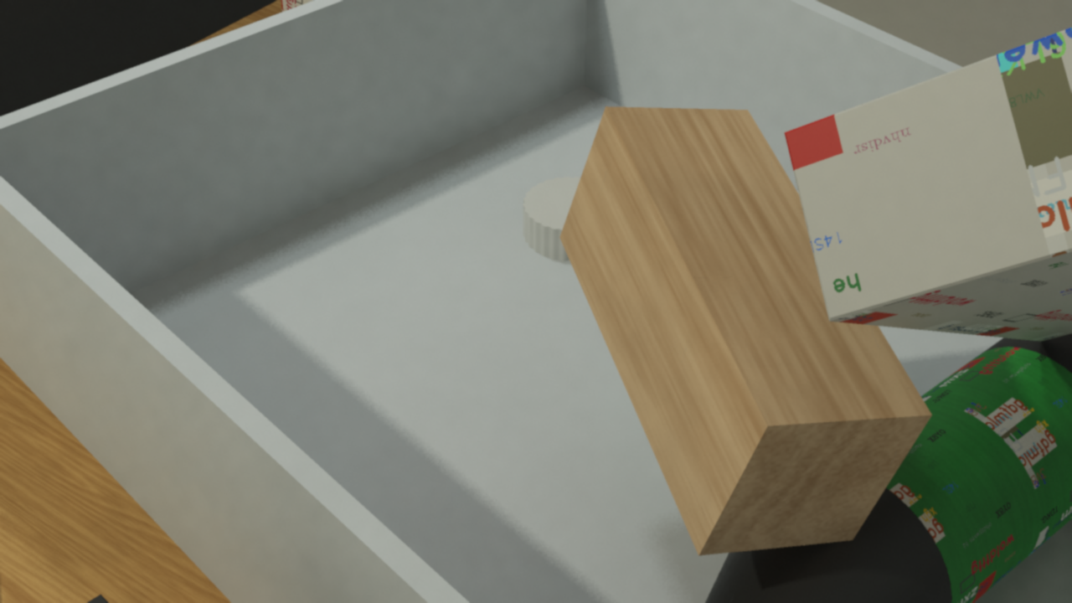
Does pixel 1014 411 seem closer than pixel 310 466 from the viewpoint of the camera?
No

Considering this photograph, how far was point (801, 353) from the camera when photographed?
511 mm

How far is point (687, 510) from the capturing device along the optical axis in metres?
0.53

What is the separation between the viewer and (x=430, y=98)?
864 mm

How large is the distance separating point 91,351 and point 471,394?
0.18 metres

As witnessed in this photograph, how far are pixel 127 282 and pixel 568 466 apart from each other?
255 millimetres

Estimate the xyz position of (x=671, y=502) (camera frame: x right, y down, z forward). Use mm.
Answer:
(59, 88, 669)

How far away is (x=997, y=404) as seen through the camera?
0.61 m

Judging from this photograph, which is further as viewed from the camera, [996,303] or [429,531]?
[429,531]

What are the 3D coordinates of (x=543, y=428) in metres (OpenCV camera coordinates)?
(0.004, 0.059, 0.706)

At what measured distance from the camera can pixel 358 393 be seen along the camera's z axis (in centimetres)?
72.5

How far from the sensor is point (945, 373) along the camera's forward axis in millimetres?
737

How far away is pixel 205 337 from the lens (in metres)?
0.76

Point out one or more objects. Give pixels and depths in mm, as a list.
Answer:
- block (733, 333): 510 mm

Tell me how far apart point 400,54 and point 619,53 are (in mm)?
147

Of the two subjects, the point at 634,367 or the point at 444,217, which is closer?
the point at 634,367

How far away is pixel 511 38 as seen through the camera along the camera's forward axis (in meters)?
0.89

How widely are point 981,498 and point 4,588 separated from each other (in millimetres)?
395
